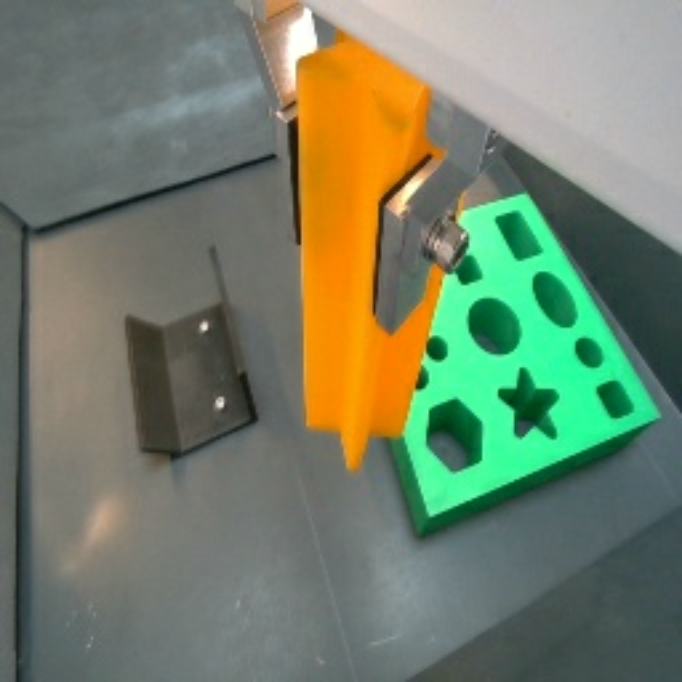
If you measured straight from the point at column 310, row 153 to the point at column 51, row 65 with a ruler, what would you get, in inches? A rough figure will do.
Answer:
Around 21 in.
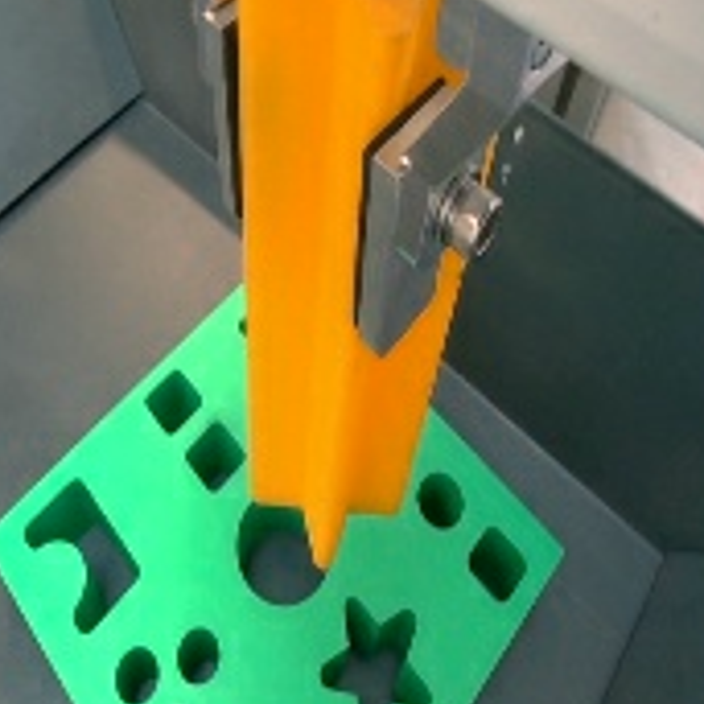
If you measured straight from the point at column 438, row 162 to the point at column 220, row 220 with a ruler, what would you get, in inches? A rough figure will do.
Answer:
Around 16 in.
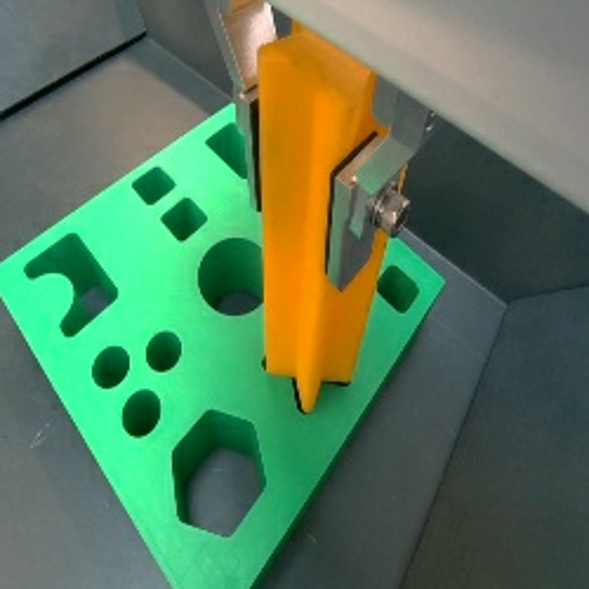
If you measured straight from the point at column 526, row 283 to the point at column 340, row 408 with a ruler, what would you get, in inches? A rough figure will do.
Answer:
Around 8 in.
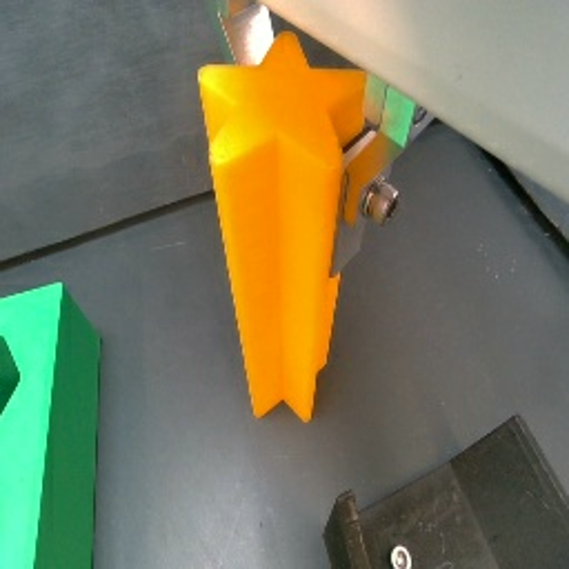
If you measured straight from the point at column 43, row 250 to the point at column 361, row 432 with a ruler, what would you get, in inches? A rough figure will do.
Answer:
Around 10 in.
